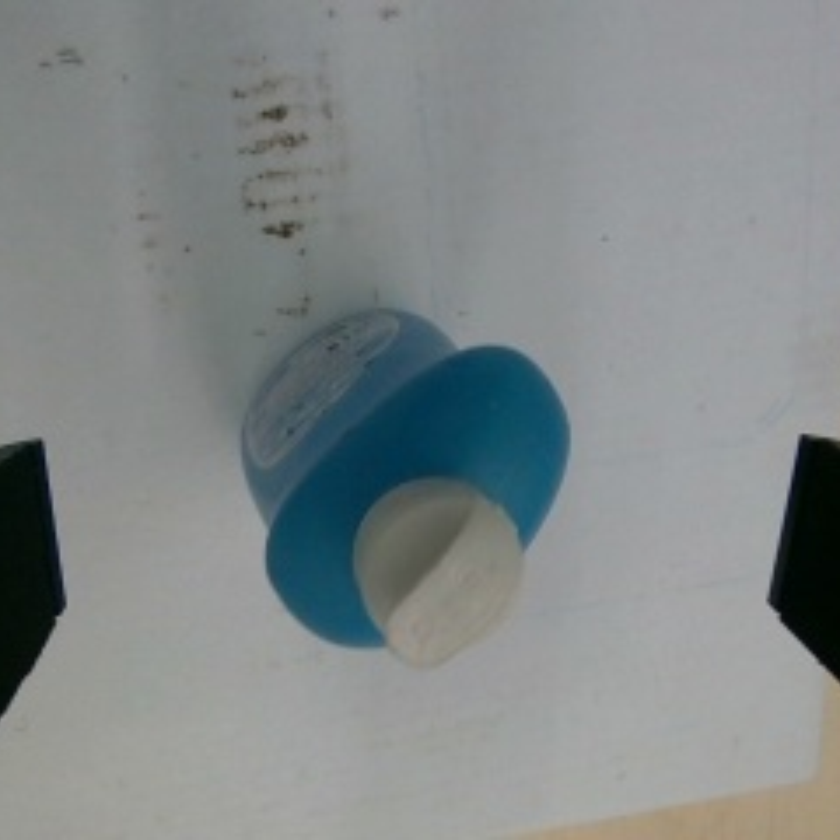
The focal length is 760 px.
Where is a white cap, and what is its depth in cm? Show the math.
Pixel: (439, 551)
Edges: (395, 488), (479, 634)
Span in the image = √((479 − 395)² + (634 − 488)²) = 168 px
Actual span ≈ 3.1 cm
Depth = focal length × actual span / span in the image = 760 × 3.1 / 168 = 14.0 cm
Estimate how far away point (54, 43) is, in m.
0.289
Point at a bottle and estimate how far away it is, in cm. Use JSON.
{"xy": [407, 428], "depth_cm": 16.7}
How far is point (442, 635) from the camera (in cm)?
13.8
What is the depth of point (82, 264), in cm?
30.6
